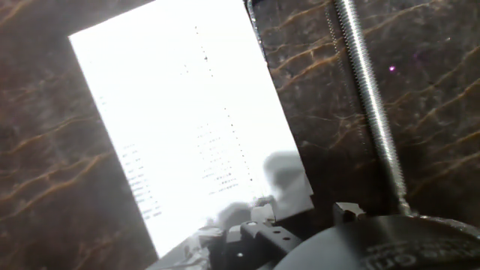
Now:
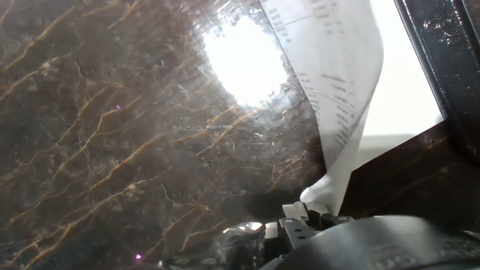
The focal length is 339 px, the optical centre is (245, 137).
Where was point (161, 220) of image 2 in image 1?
out of view
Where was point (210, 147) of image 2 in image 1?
[15, 214]
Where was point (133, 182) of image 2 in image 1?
out of view
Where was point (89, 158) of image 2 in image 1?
out of view
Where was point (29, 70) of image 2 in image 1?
out of view
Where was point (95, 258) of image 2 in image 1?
out of view
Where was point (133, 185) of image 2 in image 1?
out of view
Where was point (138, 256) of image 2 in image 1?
out of view
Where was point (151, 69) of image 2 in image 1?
out of view
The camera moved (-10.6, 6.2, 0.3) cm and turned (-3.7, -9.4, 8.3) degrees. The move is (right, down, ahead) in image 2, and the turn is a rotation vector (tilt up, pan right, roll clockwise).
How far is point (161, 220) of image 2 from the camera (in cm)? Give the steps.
Same point in image 1: out of view, so can't triangulate
Depth by eye ≈ 34.2 cm
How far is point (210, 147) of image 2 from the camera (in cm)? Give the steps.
Same point in image 1: (15, 214)
Lens distortion: small
With the camera's turn undone = (15, 214) rotated by (3.7, 9.4, -8.3) degrees = (101, 211)
Disparity in x = 101 - 210 = -109 px
Pixels from centre = 101 - 245 = -144 px
Depth = (focal length × move right - pixels from centre × move ahead) / disparity = (339 × (-10.6) - (-144) × 0.3) / (-109) = (-3593.4 - (-43.2)) / (-109) = -3550.2 / (-109) = 32.6 cm
